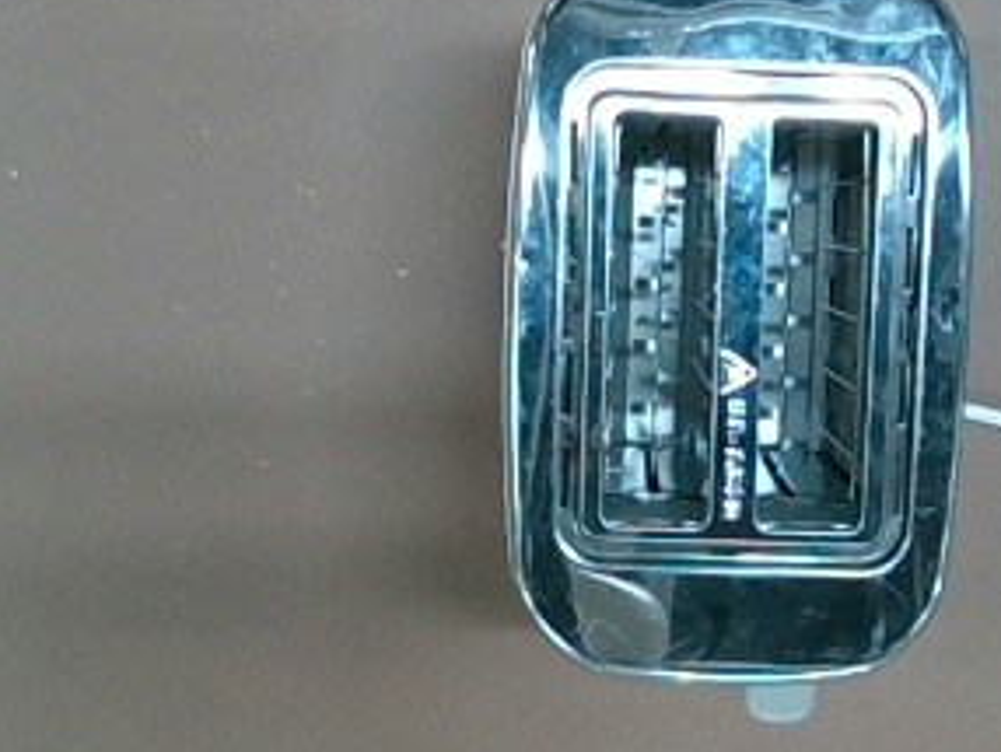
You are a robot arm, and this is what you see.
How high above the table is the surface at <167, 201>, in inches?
About 0.0 in.
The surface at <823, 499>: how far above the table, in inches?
About 5.9 in.
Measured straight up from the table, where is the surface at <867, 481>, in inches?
About 6.7 in.
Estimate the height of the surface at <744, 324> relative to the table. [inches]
About 7.1 in.
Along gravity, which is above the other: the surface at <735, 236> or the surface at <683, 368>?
The surface at <735, 236>.
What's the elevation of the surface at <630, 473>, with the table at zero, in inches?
About 5.8 in.
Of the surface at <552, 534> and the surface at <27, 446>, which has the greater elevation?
The surface at <552, 534>.
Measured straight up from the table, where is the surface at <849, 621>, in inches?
About 7.0 in.
